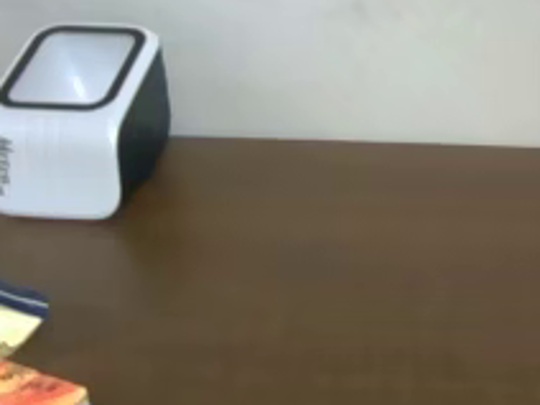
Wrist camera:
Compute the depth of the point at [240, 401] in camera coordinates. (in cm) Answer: 37.7
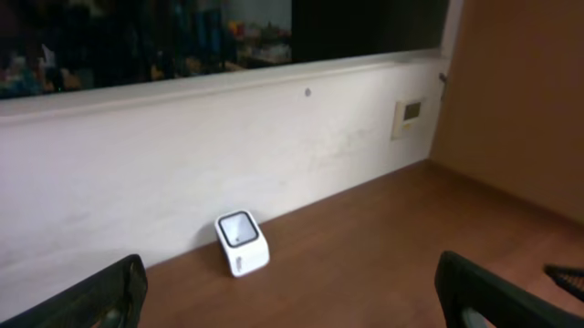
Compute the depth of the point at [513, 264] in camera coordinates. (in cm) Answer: 66.3
